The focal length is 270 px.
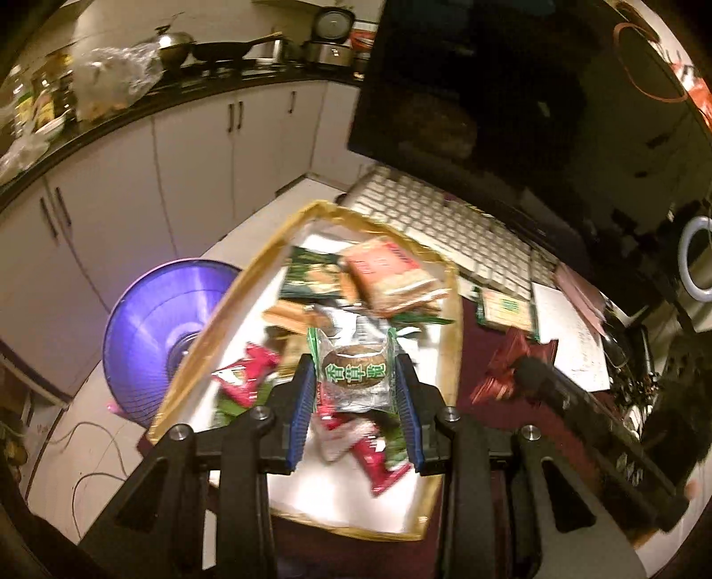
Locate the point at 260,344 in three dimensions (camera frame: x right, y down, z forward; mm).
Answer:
(-77, 42, 218)

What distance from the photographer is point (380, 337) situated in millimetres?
198

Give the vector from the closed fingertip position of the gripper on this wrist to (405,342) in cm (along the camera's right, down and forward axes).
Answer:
(4.5, 0.6, 10.1)

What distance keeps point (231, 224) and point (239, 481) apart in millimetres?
1371

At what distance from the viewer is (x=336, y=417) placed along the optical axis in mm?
169

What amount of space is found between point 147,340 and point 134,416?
0.506 ft

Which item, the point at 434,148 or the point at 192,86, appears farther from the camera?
the point at 192,86

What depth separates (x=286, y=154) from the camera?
52.63 inches

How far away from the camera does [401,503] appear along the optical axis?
0.16 m

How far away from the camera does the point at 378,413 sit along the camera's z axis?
17.7 cm

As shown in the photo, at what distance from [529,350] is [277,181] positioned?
1.53m

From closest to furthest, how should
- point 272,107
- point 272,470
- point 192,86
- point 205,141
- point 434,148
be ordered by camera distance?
point 272,470, point 434,148, point 192,86, point 205,141, point 272,107

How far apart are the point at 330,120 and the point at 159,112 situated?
1.09 metres

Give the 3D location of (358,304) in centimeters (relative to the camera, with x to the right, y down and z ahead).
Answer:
(0.5, 0.9, 23.2)

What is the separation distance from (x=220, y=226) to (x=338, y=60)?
1158 millimetres

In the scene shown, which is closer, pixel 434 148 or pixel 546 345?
pixel 546 345

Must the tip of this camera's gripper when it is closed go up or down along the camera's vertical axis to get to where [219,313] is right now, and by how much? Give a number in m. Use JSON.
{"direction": "up", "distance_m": 0.021}

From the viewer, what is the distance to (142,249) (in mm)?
749

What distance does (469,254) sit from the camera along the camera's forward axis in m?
0.34

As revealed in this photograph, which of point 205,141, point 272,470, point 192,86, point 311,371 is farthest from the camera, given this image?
point 205,141

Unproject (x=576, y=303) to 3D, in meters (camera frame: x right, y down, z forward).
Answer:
(0.361, 0.015, 0.335)

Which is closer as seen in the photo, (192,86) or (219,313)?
(219,313)

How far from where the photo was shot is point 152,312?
15.64 inches

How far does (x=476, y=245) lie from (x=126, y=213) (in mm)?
937

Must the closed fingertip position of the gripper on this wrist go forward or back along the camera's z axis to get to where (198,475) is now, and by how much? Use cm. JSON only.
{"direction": "back", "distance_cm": 7.2}

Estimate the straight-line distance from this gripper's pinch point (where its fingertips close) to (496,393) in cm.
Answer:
9.3

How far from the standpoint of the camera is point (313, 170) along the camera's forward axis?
65.87 inches
